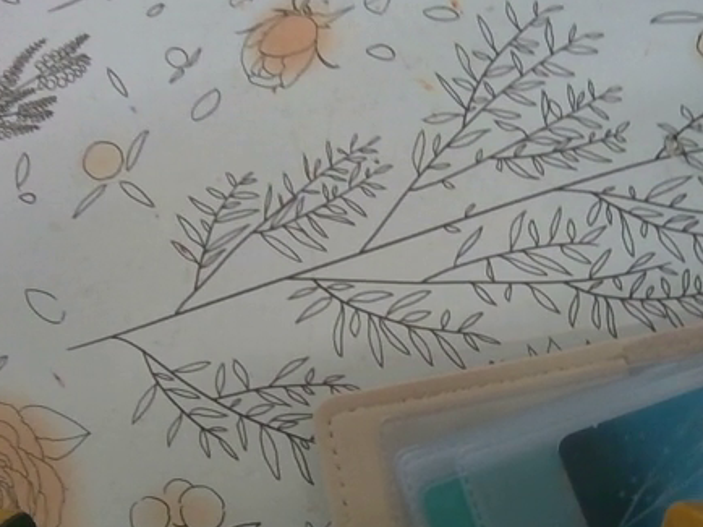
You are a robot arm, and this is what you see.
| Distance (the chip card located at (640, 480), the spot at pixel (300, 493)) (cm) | 6.1 |
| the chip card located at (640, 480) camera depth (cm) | 10.5 |
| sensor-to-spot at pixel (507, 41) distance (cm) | 14.0 |
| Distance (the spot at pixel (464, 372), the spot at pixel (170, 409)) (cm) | 5.9 |
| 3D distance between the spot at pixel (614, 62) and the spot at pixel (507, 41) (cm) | 2.3 |
